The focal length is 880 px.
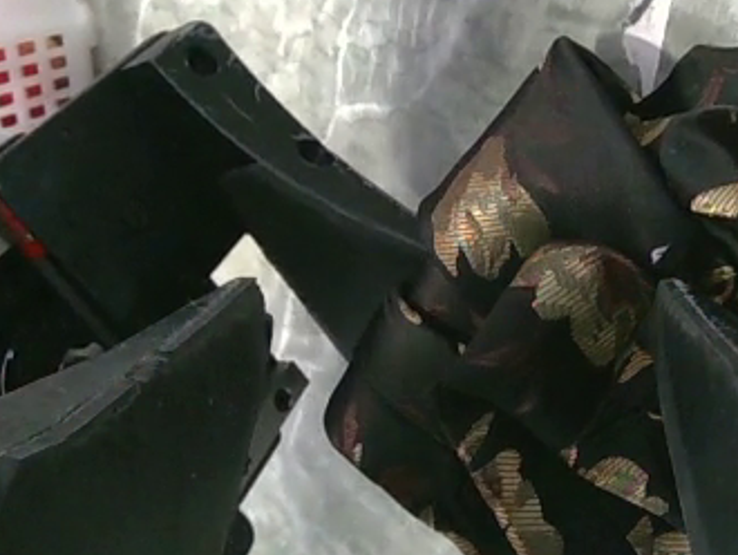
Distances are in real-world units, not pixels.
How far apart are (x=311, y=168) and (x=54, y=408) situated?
112mm

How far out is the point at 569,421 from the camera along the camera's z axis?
5.73 inches

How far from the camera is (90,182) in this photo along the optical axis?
0.632ft

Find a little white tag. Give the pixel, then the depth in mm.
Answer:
(651, 16), 157 mm

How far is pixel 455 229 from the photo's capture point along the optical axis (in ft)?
0.53

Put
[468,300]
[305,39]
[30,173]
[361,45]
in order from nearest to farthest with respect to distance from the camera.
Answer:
[468,300] → [30,173] → [361,45] → [305,39]

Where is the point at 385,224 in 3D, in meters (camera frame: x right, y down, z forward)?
(0.004, -0.011, 0.189)

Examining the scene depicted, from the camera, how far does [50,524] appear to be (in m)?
0.09

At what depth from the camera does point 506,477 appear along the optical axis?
0.15 meters

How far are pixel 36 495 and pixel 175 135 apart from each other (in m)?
0.13

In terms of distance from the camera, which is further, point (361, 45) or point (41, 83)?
point (41, 83)

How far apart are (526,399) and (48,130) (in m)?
0.11

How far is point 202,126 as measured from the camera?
19.8cm

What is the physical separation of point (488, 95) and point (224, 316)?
0.332ft

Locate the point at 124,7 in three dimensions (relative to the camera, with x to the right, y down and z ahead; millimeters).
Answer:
(-107, -119, 395)

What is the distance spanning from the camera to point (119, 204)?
0.20 metres

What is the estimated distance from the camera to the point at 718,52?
0.14 meters

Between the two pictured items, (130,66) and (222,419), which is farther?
(130,66)
